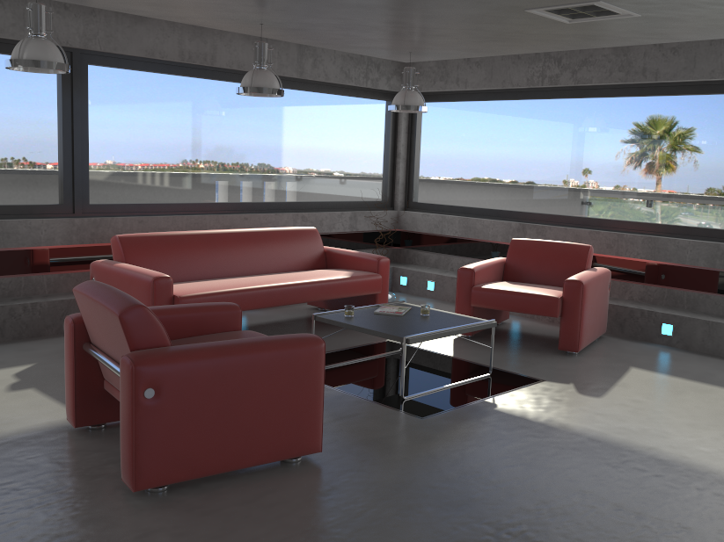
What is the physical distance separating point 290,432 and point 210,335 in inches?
39.2

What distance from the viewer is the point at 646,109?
7.79 meters

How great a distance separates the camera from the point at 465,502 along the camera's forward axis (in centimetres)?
369

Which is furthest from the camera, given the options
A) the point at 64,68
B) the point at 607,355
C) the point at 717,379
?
the point at 607,355

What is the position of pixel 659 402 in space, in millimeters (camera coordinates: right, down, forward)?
(2075, 921, 5410)

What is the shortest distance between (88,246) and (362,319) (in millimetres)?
2907

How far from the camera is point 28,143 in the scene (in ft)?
22.3

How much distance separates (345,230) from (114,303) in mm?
5788

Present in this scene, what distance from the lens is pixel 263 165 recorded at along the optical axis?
8.61 m

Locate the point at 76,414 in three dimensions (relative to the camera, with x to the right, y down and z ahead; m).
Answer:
(-1.59, 0.80, 4.37)

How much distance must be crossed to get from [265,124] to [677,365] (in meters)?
4.88

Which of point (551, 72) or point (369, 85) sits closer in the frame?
point (551, 72)

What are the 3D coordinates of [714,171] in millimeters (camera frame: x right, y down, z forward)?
(3348, -943, 7361)

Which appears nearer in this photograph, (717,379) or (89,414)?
(89,414)

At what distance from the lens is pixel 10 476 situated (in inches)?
150

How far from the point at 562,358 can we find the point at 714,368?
4.08ft

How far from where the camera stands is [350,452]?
427cm

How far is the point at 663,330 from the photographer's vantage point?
7225 mm

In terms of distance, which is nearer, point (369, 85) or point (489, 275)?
point (489, 275)

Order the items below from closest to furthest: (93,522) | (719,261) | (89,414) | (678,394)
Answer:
1. (93,522)
2. (89,414)
3. (678,394)
4. (719,261)

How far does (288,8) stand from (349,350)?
277cm

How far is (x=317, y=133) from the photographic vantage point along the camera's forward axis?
909 centimetres

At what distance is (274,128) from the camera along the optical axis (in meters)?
8.65
